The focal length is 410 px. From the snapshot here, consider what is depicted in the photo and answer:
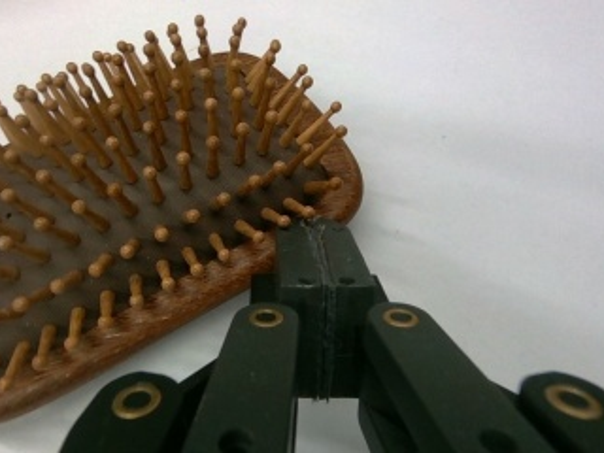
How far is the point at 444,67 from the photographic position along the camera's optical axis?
6.40 inches

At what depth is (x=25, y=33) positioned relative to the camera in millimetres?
179

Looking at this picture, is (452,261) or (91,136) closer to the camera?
(91,136)

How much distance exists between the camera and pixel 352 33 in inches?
6.82

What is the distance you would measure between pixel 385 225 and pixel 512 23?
0.11 m

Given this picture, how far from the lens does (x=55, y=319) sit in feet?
0.29

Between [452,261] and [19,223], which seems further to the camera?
[452,261]

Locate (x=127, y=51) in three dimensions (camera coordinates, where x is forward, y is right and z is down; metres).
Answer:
(0.111, -0.049, -0.049)

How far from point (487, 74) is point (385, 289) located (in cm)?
9.8

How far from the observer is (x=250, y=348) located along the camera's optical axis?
61 millimetres

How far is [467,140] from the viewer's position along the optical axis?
14.5 cm

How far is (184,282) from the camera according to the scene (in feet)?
0.31

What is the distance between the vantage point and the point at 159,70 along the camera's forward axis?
0.11 meters

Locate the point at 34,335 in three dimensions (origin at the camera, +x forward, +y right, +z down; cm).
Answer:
(8.7, -6.0, 2.4)

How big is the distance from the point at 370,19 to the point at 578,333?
0.460ft

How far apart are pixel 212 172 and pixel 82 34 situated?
0.426ft

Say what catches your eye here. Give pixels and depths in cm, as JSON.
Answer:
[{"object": "hairbrush", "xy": [110, 218], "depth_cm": 9.7}]

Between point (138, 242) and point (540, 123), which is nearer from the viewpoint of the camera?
point (138, 242)
